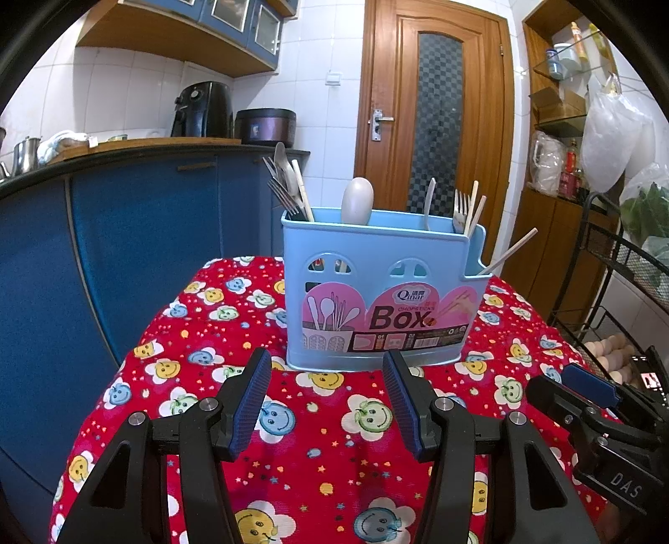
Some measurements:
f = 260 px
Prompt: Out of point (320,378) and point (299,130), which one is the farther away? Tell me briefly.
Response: Looks like point (299,130).

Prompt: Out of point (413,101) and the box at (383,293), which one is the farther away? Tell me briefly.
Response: Looks like point (413,101).

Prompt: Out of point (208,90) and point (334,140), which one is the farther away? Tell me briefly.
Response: Looks like point (334,140).

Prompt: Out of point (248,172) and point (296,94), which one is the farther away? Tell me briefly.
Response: Looks like point (296,94).

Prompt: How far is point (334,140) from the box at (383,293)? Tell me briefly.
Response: About 132.5 centimeters apart.

